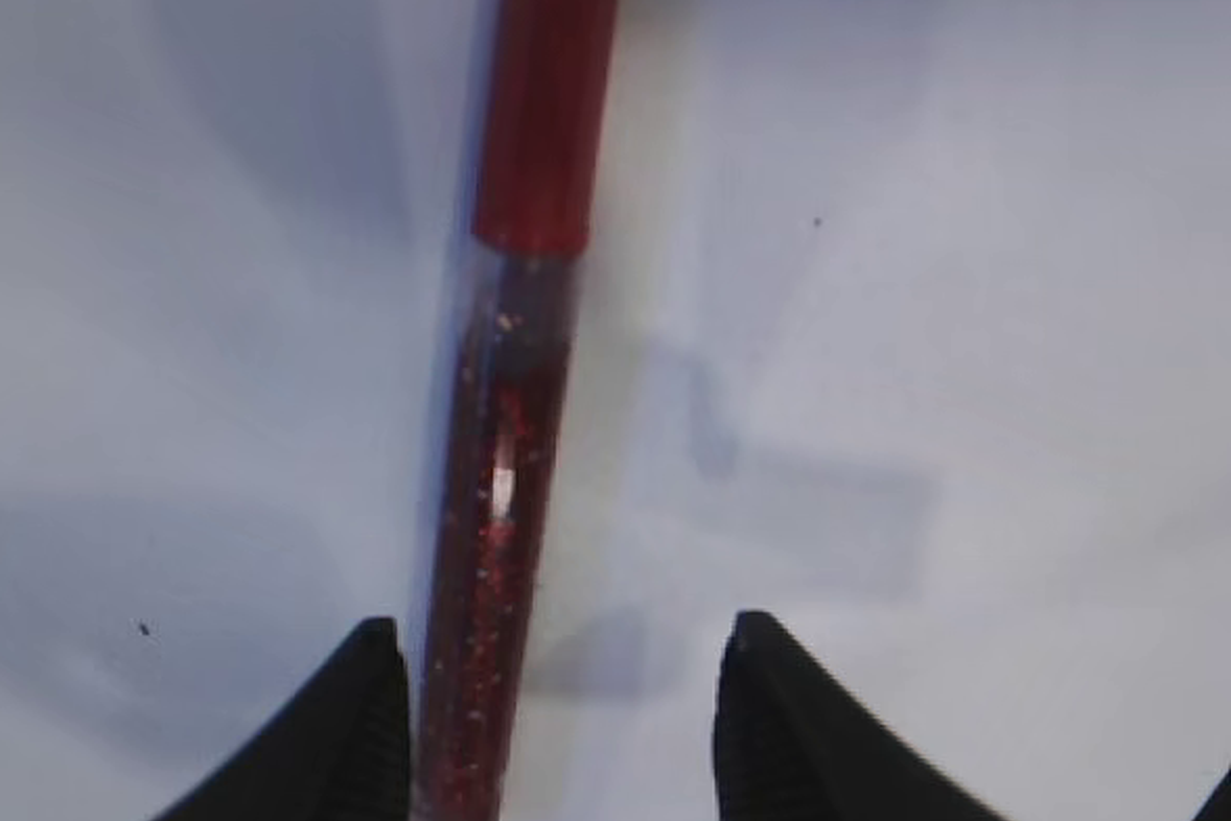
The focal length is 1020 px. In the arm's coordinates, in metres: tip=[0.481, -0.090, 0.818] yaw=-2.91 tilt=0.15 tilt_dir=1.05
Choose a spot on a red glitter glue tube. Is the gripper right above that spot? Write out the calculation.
Red glitter glue tube: at (559, 9)
Where the gripper would land: (573, 506)
Error right in the image ≈ -0.003 m
Error up in the image ≈ 0.066 m
Image right, in the arm's axes = (cos(yaw), sin(yaw)) = (cos(-2.91), sin(-2.91)) = (-0.973, -0.230)
Image up, in the arm's axes = (-sin(yaw), cos(yaw)) = (0.230, -0.973)
Move = error right × image right + error up × image up = -0.003 × (-0.973, -0.230) + 0.066 × (0.230, -0.973) = (0.018, -0.064) m
Target = tip + move = (0.481, -0.090) + (0.018, -0.064) = (0.499, -0.154) m
Length of the move = √(0.018² + (-0.064)²) = 0.066 m
Lined up (within 0.02 m)? 0.066 ≥ 0.02, so no
